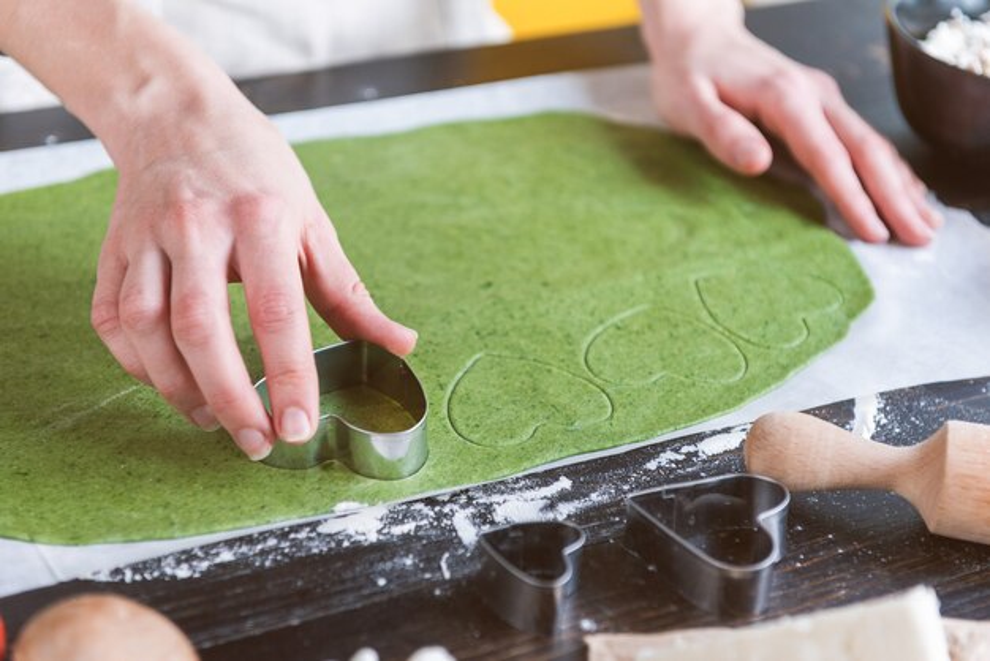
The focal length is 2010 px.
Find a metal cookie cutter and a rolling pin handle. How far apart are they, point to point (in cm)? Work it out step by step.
Metal cookie cutter: at (351, 435), depth ~ 74.8 cm
Rolling pin handle: at (819, 454), depth ~ 73.7 cm
Difference across the image ~ 17.2 cm
Depth difference = 74.8 - 73.7 = 1.1 cm
Total distance = sqrt(difference across the image**2 + depth difference**2) = sqrt(17.2**2 + 1.1**2) = 17.2 cm
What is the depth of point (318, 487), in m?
0.750
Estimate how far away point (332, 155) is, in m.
0.967
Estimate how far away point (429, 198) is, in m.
0.939
